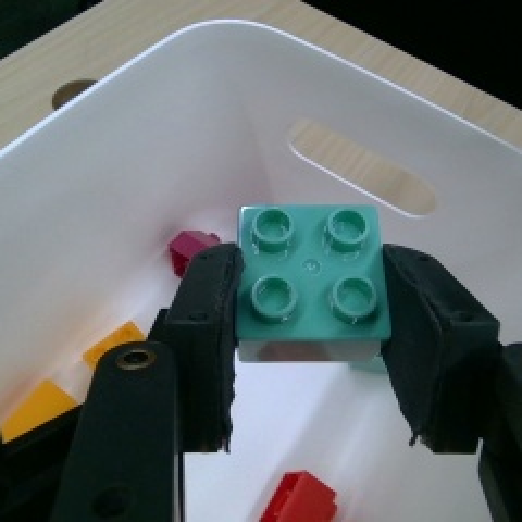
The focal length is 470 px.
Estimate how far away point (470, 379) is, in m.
0.066
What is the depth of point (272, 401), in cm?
26.8
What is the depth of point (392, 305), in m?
0.086
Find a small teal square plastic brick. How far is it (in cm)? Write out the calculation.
Position in the image: (312, 299)
Edges: (313, 205), (313, 359)
Apparent span = 359 - 205 = 154 px
Actual span ≈ 3.1 cm
Depth = focal length · actual span / apparent span = 470 · 3.1 / 154 = 9.5 cm
